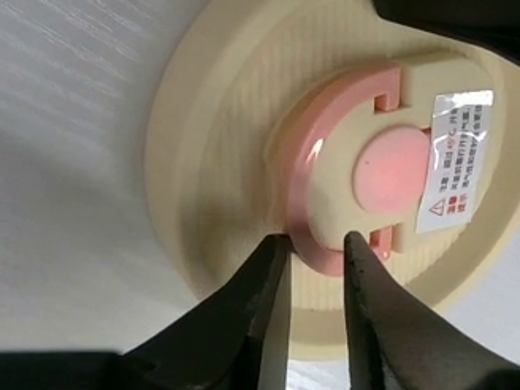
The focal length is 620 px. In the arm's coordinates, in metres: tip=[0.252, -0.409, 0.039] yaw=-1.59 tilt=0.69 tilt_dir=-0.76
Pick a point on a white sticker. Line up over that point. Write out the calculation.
White sticker: at (462, 118)
Spot straight below the gripper: (301, 234)
Gap right in the image ≈ 0.048 m
Gap up in the image ≈ 0.024 m
Image right, in the arm's axes = (cos(yaw), sin(yaw)) = (cos(-1.59), sin(-1.59)) = (-0.019, -1.000)
Image up, in the arm's axes = (-sin(yaw), cos(yaw)) = (1.000, -0.019)
Move = gap right × image right + gap up × image up = 0.048 × (-0.019, -1.000) + 0.024 × (1.000, -0.019) = (0.023, -0.048) m
New position = tip + move = (0.252, -0.409) + (0.023, -0.048) = (0.275, -0.457) m
Length of the move = √(0.023² + (-0.048)²) = 0.053 m
Lined up before moving (within 0.02 m)? 0.053 ≥ 0.02, so no
